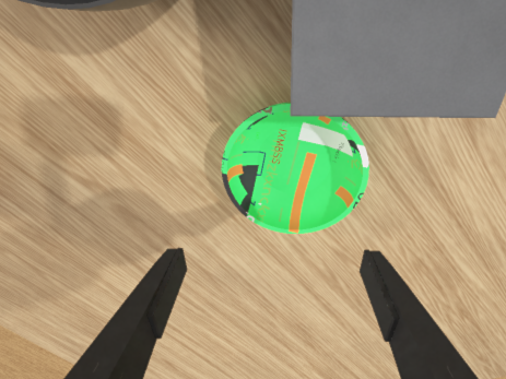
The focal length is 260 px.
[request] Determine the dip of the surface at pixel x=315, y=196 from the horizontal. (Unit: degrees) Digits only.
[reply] 31
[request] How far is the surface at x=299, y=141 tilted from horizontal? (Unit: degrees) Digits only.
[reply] 0
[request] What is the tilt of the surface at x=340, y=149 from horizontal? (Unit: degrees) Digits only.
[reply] 35
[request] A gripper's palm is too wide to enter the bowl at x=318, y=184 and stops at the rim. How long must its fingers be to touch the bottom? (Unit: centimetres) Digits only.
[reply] 2.4
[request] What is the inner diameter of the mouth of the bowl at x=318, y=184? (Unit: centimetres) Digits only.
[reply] 9.2
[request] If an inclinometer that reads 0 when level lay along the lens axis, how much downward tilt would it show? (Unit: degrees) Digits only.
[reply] 57
